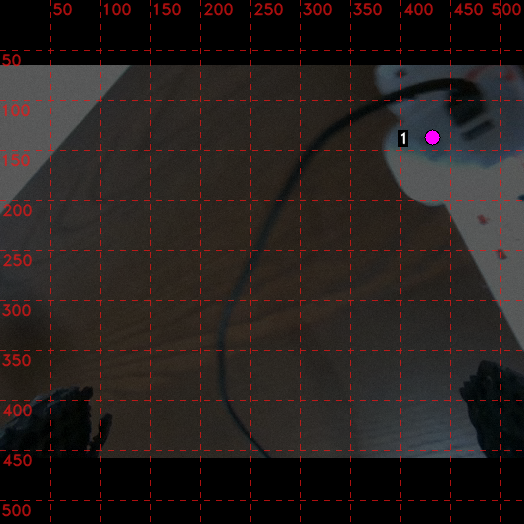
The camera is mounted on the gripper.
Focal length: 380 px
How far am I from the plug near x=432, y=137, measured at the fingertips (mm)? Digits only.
172
